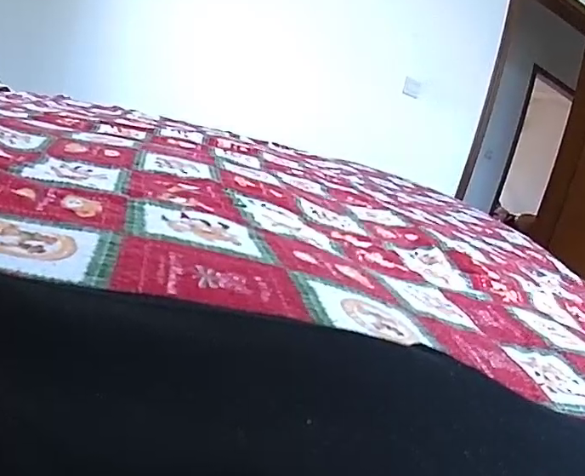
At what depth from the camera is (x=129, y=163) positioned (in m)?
0.55

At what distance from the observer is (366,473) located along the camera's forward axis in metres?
0.14

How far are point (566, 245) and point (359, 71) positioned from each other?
5.300 feet

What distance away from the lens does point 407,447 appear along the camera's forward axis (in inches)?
6.35

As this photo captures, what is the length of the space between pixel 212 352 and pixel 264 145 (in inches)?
51.95

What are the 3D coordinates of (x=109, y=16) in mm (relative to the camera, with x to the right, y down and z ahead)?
(-759, -1062, 2155)

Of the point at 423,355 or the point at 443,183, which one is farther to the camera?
the point at 443,183

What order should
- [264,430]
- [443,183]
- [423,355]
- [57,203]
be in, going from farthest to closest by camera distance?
1. [443,183]
2. [57,203]
3. [423,355]
4. [264,430]

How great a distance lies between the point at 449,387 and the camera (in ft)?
0.66

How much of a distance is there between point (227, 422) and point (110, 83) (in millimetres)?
2388

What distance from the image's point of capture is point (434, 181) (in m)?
2.79

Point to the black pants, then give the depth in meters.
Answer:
[181, 468], 0.114 meters

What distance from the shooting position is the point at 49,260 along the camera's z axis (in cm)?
22.3

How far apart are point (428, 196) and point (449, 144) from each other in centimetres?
141.4

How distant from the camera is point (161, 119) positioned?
1.34m

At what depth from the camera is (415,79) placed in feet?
8.53

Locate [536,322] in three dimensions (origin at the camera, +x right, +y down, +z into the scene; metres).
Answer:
(0.252, 0.069, 0.485)

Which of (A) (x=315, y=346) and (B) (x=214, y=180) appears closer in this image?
(A) (x=315, y=346)
